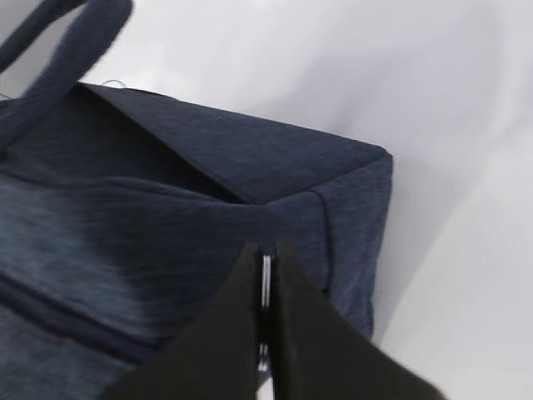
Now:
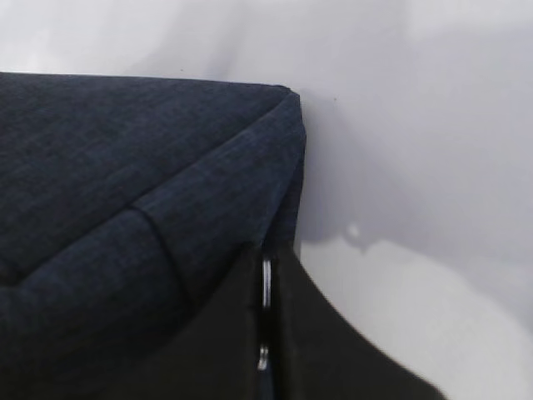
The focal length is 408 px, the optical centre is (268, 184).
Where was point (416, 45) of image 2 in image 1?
[476, 158]
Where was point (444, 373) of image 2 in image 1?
[473, 348]
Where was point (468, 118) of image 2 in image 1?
[503, 206]
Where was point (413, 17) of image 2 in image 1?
[475, 140]
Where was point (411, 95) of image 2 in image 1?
[470, 186]
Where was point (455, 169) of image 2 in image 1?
[492, 233]
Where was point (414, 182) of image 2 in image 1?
[466, 237]
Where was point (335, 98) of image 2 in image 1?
[418, 177]
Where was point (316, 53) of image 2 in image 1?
[407, 146]
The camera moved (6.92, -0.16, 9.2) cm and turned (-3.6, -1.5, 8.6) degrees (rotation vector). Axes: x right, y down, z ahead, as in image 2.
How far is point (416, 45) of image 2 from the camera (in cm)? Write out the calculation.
In image 1: (476, 158)
Lens distortion: small
Without the rotation = (476, 158) rotated by (3.6, 1.5, -8.6) degrees = (483, 99)
Parallax in x = 483 - 416 = 67 px
Pixels from centre = 483 - 268 = 215 px
Depth = (focal length · move right - pixels from centre · move ahead) / parallax = (408 · 6.92 - 215 · 9.2) / 67 = (2823.36 - 1978) / 67 = 845.36 / 67 = 12.6 cm
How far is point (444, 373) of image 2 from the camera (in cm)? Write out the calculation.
In image 1: (473, 348)
Lens distortion: small
Without the rotation = (473, 348) rotated by (3.6, 1.5, -8.6) degrees = (502, 288)
Parallax in y = 288 - 373 = -85 px
Pixels from centre = 288 - 184 = 104 px
Depth = (focal length · move down - pixels from centre · move ahead) / parallax = (408 · (-0.16) - 104 · 9.2) / (-85) = (-65.28 - 956.8) / (-85) = -1022.08 / (-85) = 12.0 cm
